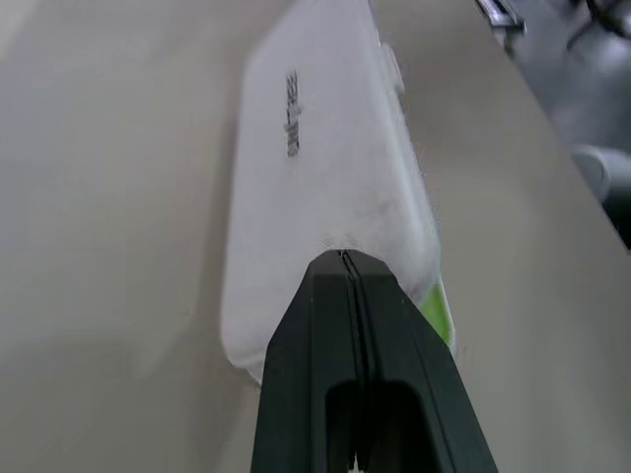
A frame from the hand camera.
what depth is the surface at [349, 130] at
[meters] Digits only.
0.133
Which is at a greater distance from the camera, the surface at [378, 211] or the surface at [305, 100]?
surface at [305, 100]
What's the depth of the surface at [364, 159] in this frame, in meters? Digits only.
0.123
